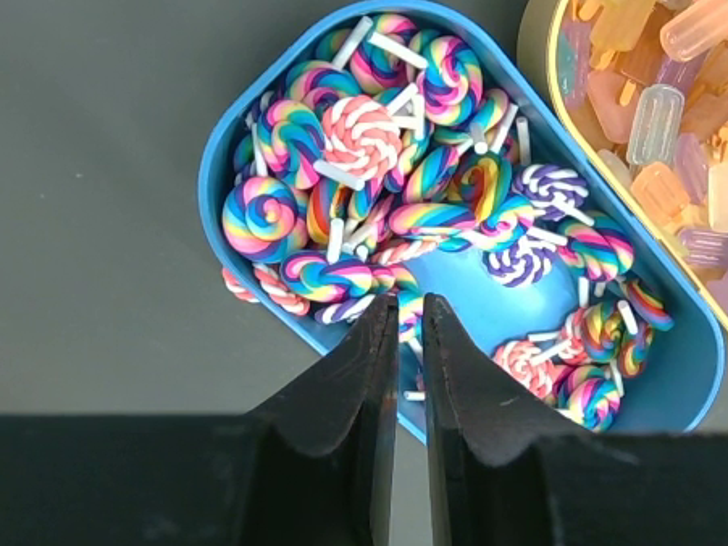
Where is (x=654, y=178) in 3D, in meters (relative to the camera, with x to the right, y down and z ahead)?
(0.100, -0.032, 0.209)

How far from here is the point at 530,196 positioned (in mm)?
209

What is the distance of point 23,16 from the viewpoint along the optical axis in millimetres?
201

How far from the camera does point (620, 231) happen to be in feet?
0.687

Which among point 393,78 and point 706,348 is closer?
point 393,78

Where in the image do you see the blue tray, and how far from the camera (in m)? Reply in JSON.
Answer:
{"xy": [223, 189], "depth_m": 0.196}

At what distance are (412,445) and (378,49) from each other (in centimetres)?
16.3

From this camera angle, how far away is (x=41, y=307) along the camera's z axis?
23.8 centimetres

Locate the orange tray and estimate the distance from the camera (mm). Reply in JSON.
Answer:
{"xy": [544, 5], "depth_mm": 178}

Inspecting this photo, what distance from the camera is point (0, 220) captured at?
22.5 cm

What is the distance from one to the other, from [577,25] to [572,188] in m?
0.052

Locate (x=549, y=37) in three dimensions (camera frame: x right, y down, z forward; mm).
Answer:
(52, -66, 170)

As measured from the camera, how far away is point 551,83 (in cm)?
17.4

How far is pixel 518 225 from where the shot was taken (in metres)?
0.212

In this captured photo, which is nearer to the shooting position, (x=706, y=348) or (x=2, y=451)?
(x=2, y=451)

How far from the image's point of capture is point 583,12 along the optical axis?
18.8cm

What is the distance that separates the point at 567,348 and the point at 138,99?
18.2 cm

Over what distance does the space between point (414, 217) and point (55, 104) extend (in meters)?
0.125

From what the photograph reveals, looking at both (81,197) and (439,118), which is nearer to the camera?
(439,118)
